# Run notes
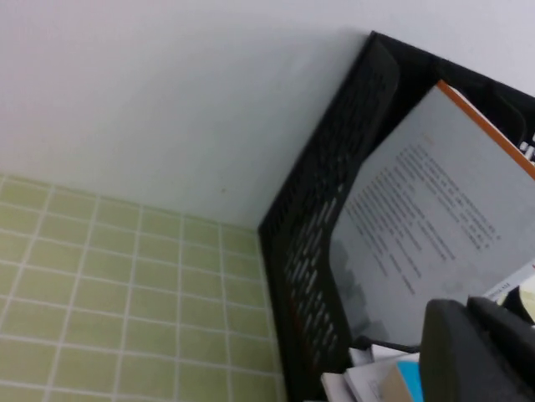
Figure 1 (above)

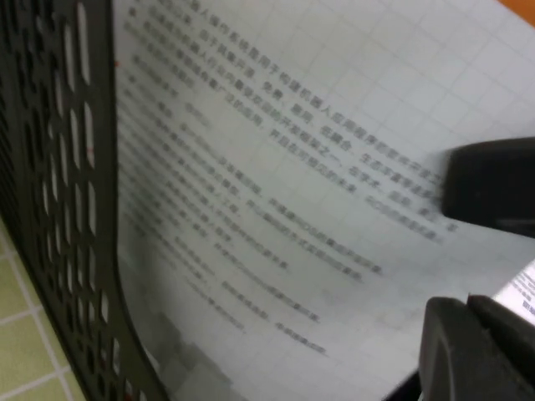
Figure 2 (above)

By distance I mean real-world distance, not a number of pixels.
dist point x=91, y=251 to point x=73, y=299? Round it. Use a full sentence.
The direct distance between point x=91, y=251 and point x=73, y=299 works out to 2 in.
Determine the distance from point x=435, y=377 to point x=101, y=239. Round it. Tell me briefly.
Point x=435, y=377 and point x=101, y=239 are 6 in apart.
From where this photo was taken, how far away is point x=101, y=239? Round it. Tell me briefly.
The camera is separated from point x=101, y=239 by 9 in.
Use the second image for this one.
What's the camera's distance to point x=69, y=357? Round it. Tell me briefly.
Measured from the camera, point x=69, y=357 is 12 in away.
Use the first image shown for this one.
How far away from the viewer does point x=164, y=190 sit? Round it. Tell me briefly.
The depth of point x=164, y=190 is 23 in.
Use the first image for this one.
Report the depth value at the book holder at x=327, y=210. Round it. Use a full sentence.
The book holder at x=327, y=210 has a depth from the camera of 20 in.
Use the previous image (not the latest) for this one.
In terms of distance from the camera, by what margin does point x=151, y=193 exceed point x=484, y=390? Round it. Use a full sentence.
The depth offset of point x=151, y=193 relative to point x=484, y=390 is 20 in.
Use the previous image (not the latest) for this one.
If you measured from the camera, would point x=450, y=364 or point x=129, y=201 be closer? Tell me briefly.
Depth-wise, of point x=450, y=364 and point x=129, y=201, the nearer is point x=450, y=364.
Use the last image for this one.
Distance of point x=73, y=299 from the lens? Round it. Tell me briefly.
Point x=73, y=299 is at a depth of 11 in.
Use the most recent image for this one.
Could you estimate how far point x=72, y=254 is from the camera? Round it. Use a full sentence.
Seen from the camera, point x=72, y=254 lies at a depth of 10 in.
